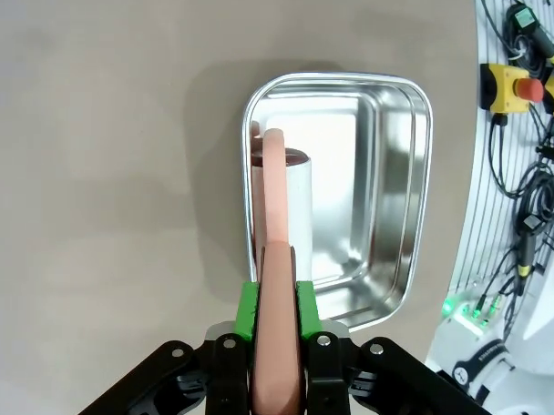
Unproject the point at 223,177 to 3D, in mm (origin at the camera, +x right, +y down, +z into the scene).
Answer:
(-37, -21, 229)

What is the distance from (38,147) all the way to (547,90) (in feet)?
2.62

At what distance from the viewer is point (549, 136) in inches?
21.48

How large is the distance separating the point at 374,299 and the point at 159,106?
0.727 ft

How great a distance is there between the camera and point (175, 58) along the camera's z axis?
7.58 inches

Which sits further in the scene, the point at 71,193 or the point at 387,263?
the point at 387,263

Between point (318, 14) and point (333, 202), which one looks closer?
point (318, 14)

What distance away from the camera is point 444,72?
254 millimetres

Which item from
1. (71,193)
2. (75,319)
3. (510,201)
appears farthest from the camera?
(510,201)

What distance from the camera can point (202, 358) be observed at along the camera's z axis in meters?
0.10

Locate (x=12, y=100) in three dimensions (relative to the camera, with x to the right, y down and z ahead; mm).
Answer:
(-177, -73, 163)

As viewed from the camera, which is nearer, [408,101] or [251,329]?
[251,329]

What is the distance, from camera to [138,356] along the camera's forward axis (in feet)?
0.84

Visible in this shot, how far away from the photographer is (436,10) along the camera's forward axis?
0.23m

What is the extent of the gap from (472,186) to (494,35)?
27.5 cm

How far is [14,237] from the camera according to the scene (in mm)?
191

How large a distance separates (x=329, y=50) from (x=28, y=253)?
27.0 centimetres

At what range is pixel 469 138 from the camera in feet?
0.94

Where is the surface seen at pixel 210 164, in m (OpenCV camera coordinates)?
(-0.045, -0.030, 0.223)

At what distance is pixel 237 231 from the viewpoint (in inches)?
9.66

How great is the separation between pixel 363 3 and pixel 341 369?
0.24m

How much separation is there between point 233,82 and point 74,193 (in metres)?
0.13

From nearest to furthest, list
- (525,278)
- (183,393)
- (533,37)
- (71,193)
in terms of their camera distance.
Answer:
(183,393), (71,193), (533,37), (525,278)
